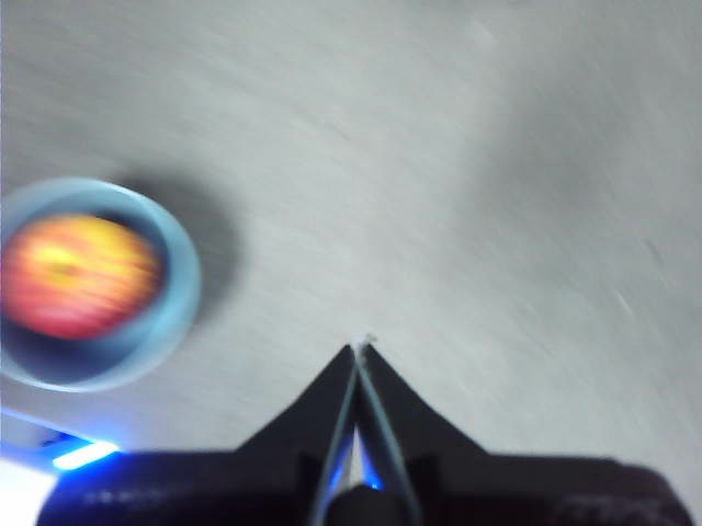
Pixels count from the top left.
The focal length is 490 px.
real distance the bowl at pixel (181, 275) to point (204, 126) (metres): 0.107
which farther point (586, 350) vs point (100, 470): point (586, 350)
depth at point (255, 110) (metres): 0.352
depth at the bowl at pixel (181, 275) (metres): 0.330
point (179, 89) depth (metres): 0.349
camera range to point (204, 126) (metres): 0.349
